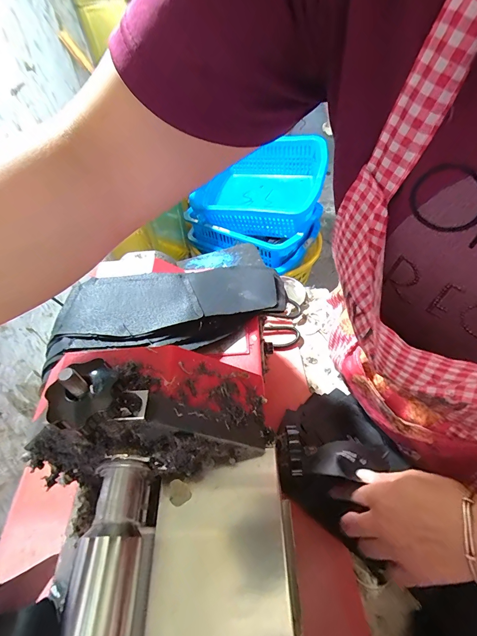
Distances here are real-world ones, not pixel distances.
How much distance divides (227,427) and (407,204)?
0.654 ft

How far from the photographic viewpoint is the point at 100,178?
22.3 centimetres

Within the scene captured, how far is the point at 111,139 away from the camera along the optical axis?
0.211 meters

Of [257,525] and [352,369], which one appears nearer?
[352,369]

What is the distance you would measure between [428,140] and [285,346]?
0.416m

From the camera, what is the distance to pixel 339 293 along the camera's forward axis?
1.394 ft

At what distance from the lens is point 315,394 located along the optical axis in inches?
19.74

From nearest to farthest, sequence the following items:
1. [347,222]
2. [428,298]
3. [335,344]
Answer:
[428,298] → [347,222] → [335,344]

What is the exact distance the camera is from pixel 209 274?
0.391 m

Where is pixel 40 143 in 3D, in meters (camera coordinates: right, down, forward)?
(-0.736, -0.650, 1.195)

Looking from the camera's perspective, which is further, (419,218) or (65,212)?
(65,212)

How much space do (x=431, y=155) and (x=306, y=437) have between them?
0.384 meters

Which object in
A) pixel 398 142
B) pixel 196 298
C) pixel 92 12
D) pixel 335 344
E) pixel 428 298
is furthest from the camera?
pixel 92 12

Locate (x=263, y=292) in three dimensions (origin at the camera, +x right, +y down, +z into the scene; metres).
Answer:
(0.030, -0.030, 0.388)

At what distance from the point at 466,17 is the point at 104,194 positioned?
216mm

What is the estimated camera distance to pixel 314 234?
50.09 inches

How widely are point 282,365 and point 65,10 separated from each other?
1.313m

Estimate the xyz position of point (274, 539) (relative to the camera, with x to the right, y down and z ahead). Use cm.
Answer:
(5.4, 33.4, 48.5)

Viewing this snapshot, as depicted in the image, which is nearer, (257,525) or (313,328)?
(257,525)

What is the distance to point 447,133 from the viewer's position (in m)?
0.159

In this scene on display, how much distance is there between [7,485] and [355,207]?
0.890m

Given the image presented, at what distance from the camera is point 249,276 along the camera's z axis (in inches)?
15.88

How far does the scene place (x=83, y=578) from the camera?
8.17 inches
